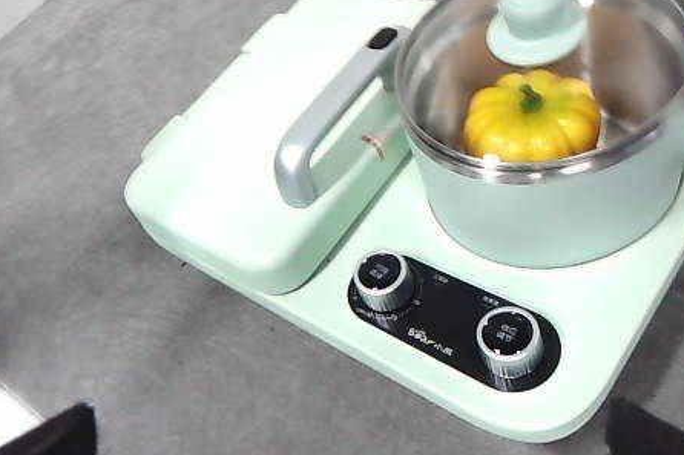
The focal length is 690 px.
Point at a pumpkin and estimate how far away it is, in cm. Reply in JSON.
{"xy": [534, 117], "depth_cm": 40.1}
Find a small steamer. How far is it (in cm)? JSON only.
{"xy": [566, 201], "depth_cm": 34.9}
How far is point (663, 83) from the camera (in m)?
0.357
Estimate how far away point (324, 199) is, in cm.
43.4
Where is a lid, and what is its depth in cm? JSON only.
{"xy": [543, 23], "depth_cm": 34.1}
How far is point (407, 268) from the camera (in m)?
0.403
